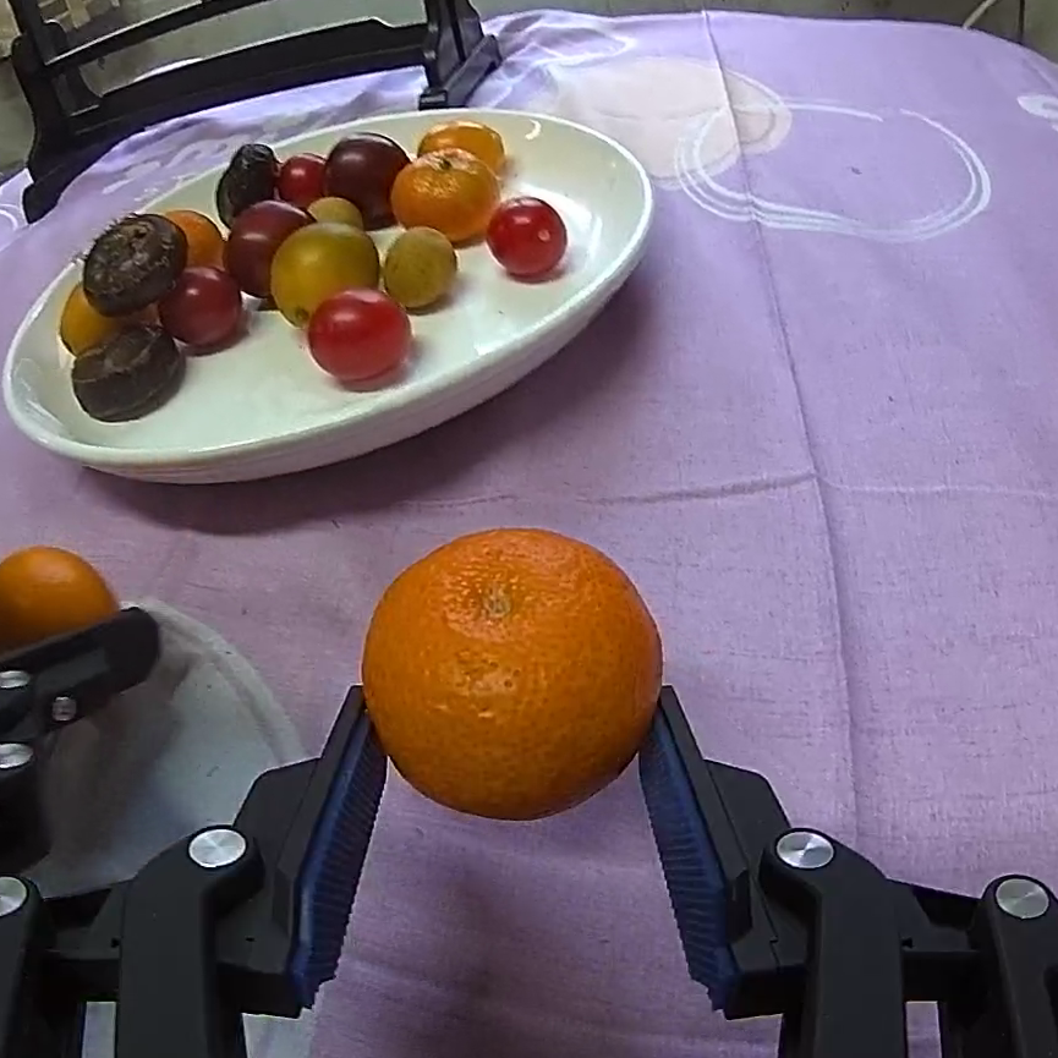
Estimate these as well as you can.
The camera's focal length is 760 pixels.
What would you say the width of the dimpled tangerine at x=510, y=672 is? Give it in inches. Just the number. 1.8
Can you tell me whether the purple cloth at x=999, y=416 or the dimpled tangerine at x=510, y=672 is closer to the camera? dimpled tangerine
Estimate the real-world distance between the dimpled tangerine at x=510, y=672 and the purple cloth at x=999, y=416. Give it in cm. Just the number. 17.9
